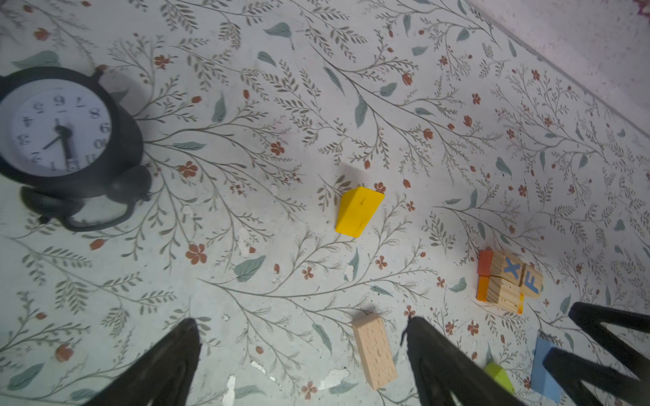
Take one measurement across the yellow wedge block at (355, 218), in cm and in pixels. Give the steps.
Actual span ≈ 5.7 cm
Endpoints: (350, 236), (366, 187)
Span in the image = √((366 − 350)² + (236 − 187)²) = 52 px
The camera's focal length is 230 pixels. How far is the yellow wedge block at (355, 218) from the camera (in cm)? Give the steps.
Distance = focal length × actual span ÷ span in the image = 230 × 5.7 ÷ 52 = 25.2 cm
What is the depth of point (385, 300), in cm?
25.6
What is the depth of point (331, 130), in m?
0.268
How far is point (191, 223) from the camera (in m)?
0.217
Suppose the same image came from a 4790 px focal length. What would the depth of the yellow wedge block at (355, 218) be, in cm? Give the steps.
Distance = focal length × actual span ÷ span in the image = 4790 × 5.7 ÷ 52 = 525.1 cm
